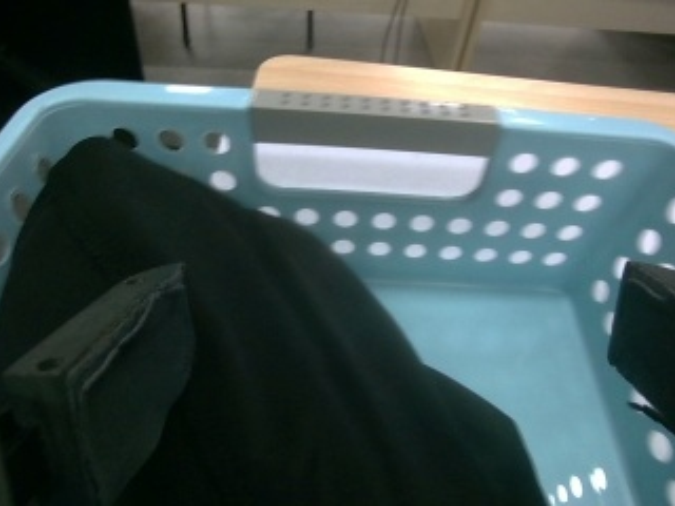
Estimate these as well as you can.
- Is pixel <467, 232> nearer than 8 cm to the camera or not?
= Nope
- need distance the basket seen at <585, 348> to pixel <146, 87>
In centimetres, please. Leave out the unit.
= 18.9
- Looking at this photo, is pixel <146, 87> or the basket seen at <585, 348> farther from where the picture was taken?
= basket seen at <585, 348>
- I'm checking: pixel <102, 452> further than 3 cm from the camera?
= Yep
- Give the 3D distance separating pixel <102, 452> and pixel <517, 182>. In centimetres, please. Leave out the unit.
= 14.4
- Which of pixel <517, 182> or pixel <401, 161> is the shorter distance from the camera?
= pixel <517, 182>
